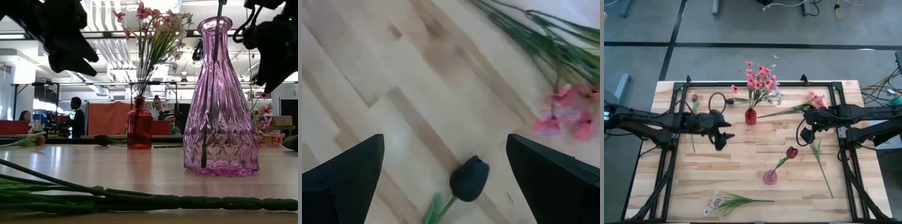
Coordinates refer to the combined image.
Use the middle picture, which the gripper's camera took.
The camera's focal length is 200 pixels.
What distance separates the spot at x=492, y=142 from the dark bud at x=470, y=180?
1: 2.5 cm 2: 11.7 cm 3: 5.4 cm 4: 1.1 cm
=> 3: 5.4 cm
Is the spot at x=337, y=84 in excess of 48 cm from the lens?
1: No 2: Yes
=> 1: No
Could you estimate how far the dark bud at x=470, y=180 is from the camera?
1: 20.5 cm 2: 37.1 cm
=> 1: 20.5 cm
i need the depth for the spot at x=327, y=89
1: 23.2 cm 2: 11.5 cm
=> 1: 23.2 cm
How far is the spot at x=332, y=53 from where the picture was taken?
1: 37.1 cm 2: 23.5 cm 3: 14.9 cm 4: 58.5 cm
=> 2: 23.5 cm
